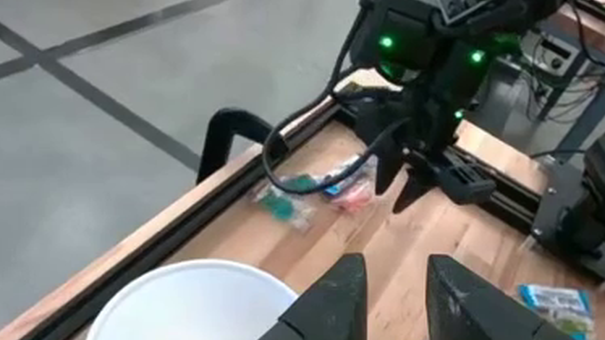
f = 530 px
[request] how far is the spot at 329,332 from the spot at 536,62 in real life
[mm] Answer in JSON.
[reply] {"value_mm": 3216}
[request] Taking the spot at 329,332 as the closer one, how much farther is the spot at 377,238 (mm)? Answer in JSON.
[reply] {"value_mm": 526}
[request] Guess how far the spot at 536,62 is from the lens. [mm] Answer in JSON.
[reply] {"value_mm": 2919}
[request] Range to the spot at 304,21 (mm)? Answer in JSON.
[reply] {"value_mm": 2974}
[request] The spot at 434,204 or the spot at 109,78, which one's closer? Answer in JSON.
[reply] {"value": "spot at 434,204"}
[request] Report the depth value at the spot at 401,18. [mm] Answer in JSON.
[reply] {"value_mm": 456}
